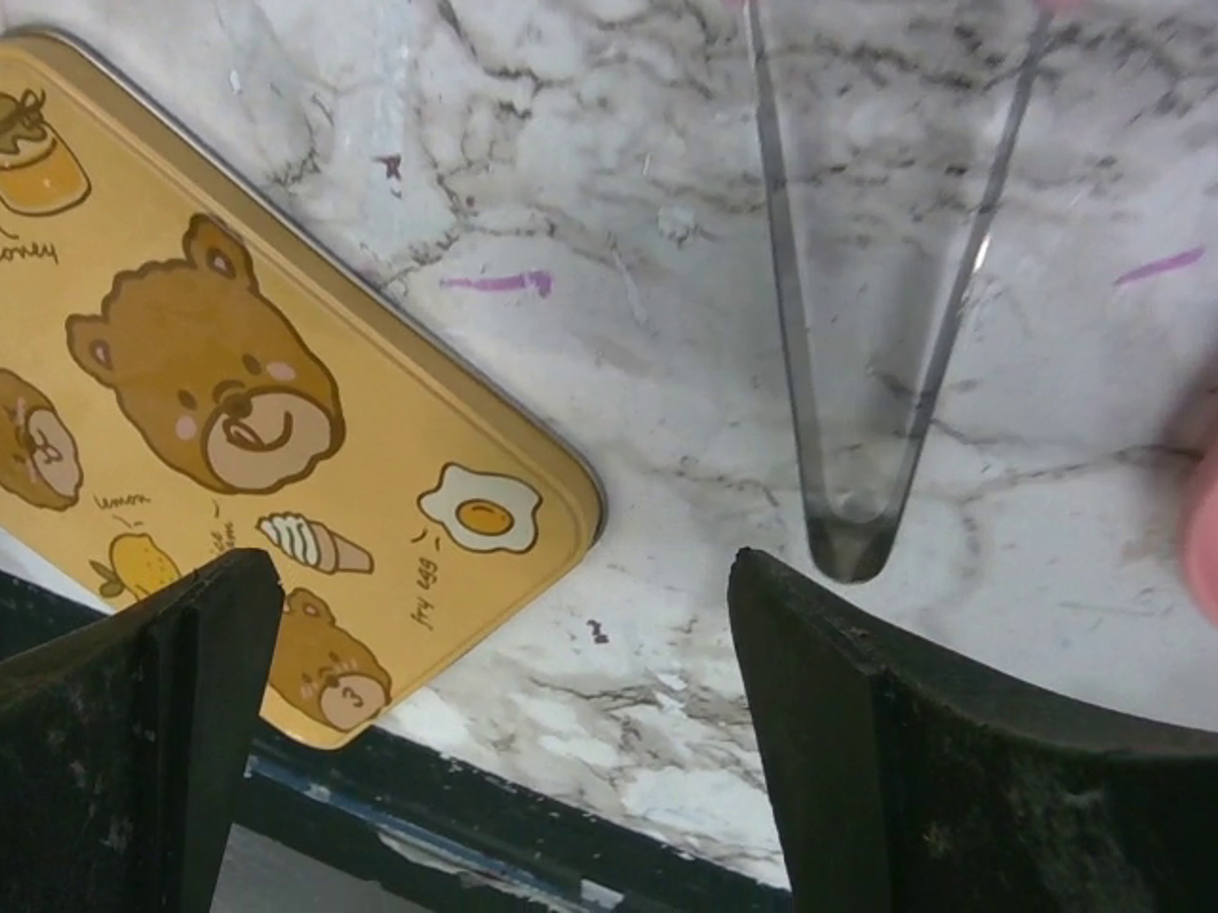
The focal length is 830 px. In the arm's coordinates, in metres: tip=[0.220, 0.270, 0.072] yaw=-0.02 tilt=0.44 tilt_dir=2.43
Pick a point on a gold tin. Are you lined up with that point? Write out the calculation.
Gold tin: pixel (191, 404)
Going straight down, the gripper lands at: (593, 410)
Gap right in the picture ≈ -0.112 m
Gap up in the picture ≈ -0.013 m
Picture right, in the arm's axes = (cos(yaw), sin(yaw)) = (cos(-0.02), sin(-0.02)) = (1.000, -0.020)
Picture up, in the arm's axes = (-sin(yaw), cos(yaw)) = (0.020, 1.000)
Move = gap right · picture right + gap up · picture up = -0.112 · (1.000, -0.020) + (-0.013) · (0.020, 1.000) = (-0.112, -0.011) m
Goal = tip + move = (0.220, 0.270) + (-0.112, -0.011) = (0.108, 0.259) m
Distance to move = √((-0.112)² + (-0.011)²) = 0.113 m
Lined up (within 0.02 m)? 0.113 ≥ 0.02, so no
